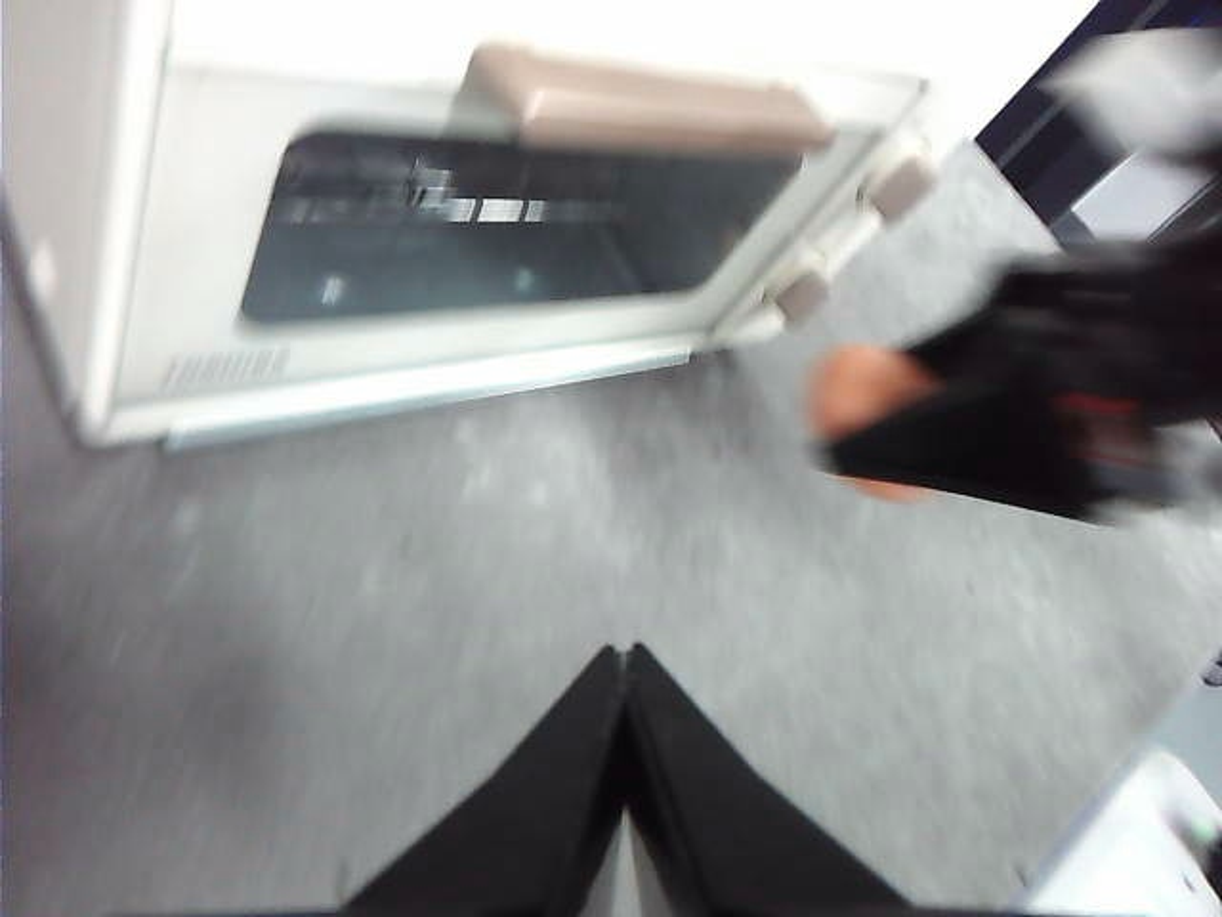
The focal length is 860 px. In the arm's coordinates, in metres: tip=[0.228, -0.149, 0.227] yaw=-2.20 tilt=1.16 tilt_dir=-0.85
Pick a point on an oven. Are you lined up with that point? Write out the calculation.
Oven: pixel (193, 373)
Spot straight below the gripper: below the picture
Error right in the picture ≈ -0.093 m
Error up in the picture ≈ 0.152 m
Picture right, in the arm's axes = (cos(yaw), sin(yaw)) = (cos(-2.20), sin(-2.20)) = (-0.589, -0.808)
Picture up, in the arm's axes = (-sin(yaw), cos(yaw)) = (0.808, -0.589)
Move = error right · picture right + error up · picture up = -0.093 · (-0.589, -0.808) + 0.152 · (0.808, -0.589) = (0.178, -0.014) m
Target = tip + move = (0.228, -0.149) + (0.178, -0.014) = (0.406, -0.163) m
Length of the move = √(0.178² + (-0.014)²) = 0.179 m
Lined up (within 0.02 m)? 0.179 ≥ 0.02, so no
